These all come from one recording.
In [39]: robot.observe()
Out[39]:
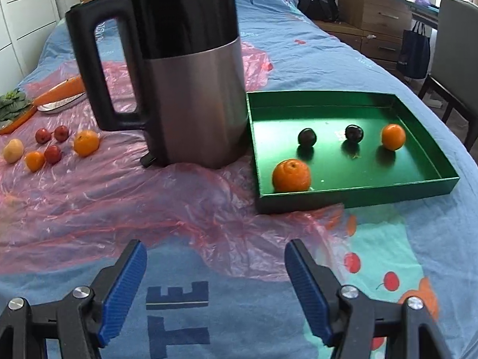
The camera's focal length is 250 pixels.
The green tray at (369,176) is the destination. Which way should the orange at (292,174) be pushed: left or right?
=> right
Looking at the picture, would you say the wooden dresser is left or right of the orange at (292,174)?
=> right
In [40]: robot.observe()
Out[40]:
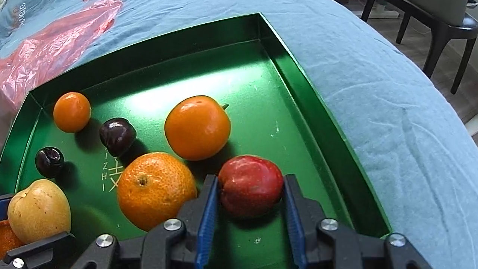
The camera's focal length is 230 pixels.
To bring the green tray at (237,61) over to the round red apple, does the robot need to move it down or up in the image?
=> down
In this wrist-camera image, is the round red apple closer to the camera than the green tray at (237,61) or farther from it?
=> closer
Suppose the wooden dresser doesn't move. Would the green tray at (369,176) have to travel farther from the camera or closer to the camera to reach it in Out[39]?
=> farther
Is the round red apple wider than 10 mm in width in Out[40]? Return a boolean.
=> true
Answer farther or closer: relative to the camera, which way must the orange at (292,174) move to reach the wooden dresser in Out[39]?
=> farther
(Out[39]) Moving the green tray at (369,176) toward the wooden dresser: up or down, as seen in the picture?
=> up
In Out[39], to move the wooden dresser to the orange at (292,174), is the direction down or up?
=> down
